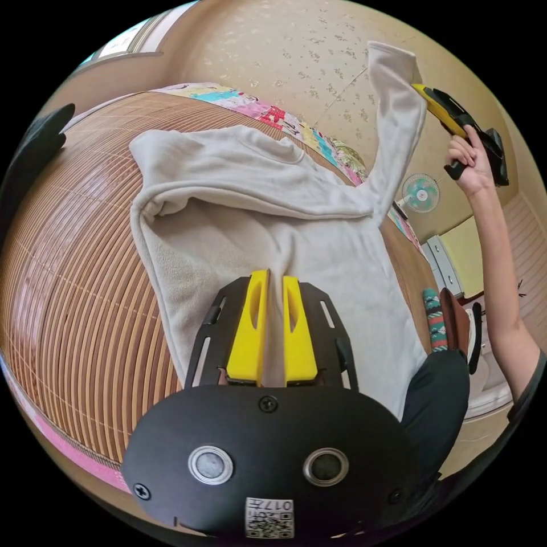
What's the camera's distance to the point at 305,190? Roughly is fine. 27 cm
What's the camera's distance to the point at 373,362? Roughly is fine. 21 cm
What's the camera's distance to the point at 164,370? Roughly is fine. 9 cm
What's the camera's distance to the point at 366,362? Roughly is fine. 20 cm
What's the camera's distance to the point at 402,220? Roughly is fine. 115 cm
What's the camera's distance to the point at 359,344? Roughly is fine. 20 cm
